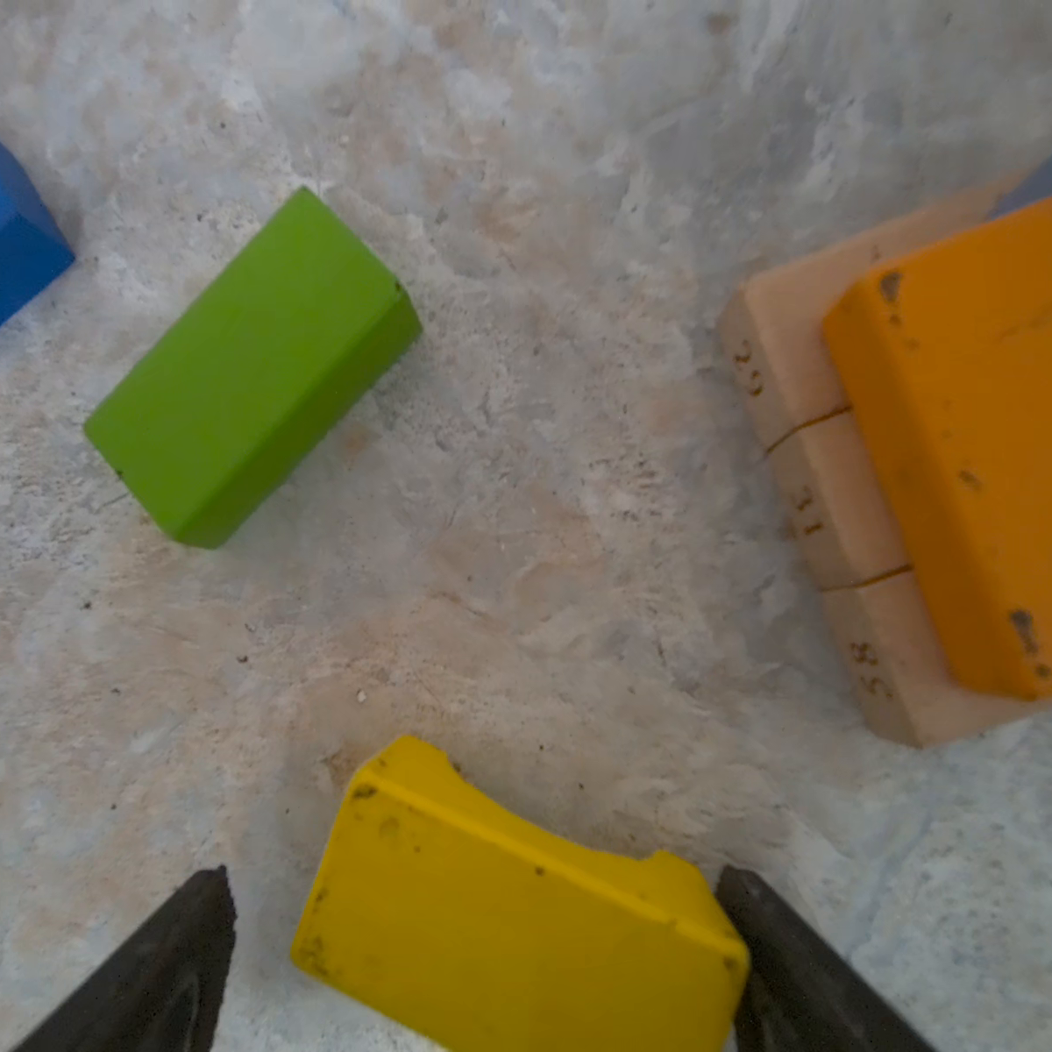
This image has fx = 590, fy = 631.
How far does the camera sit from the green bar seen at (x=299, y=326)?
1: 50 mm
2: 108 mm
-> 2: 108 mm
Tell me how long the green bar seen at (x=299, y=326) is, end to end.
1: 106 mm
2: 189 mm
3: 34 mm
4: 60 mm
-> 4: 60 mm
